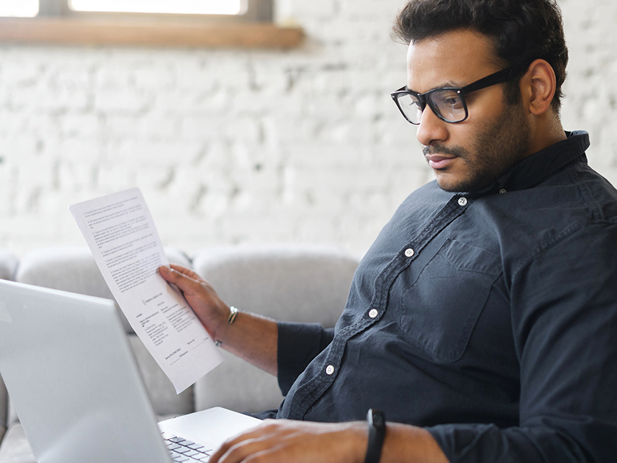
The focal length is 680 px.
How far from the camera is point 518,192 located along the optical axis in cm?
109

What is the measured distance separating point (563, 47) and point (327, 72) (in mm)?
1245

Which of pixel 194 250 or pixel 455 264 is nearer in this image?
pixel 455 264

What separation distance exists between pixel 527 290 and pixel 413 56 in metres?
0.48

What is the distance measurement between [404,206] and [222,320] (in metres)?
0.43

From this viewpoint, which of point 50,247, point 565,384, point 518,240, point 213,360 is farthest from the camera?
point 50,247

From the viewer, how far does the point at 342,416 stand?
1.09 metres

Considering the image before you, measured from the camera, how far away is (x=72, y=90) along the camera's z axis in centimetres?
226

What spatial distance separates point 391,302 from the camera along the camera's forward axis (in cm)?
114

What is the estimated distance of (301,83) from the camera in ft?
7.72

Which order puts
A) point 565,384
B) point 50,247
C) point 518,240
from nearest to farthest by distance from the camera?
1. point 565,384
2. point 518,240
3. point 50,247

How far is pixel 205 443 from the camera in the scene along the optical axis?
44.1 inches

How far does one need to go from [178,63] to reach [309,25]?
0.47m

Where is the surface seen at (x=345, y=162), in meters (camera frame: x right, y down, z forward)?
(0.13, -0.24, 2.39)

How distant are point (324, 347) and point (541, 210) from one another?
1.89ft

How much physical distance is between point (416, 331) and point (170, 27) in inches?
61.2

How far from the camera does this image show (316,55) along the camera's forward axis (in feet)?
7.74

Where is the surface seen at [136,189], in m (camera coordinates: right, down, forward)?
(-0.29, -0.07, 1.17)

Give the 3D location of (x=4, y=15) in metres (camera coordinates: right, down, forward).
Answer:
(-0.99, -0.70, 2.26)

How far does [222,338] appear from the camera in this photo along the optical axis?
1.35 meters

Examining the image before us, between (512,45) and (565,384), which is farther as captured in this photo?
(512,45)

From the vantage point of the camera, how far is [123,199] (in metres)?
1.13
